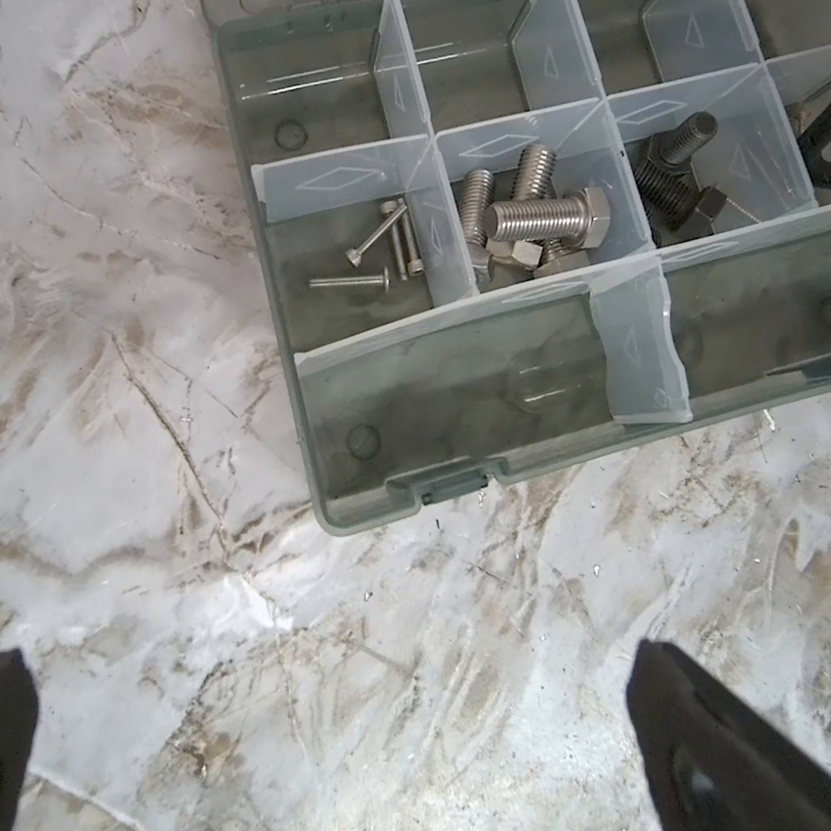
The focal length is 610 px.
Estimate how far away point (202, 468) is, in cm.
26.8
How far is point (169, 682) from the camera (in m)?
0.254
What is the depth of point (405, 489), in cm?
23.5
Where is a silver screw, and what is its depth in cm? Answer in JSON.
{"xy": [361, 279], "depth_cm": 27.8}
